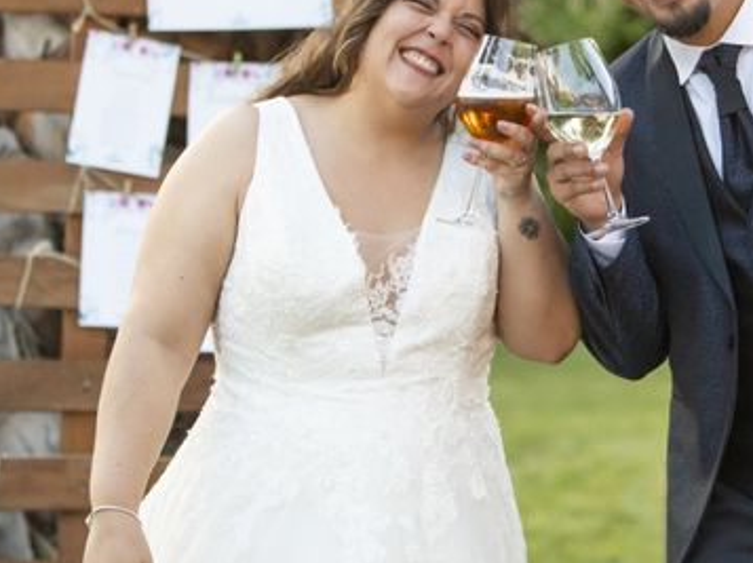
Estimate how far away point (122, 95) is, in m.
4.348
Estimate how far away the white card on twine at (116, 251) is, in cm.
434.4
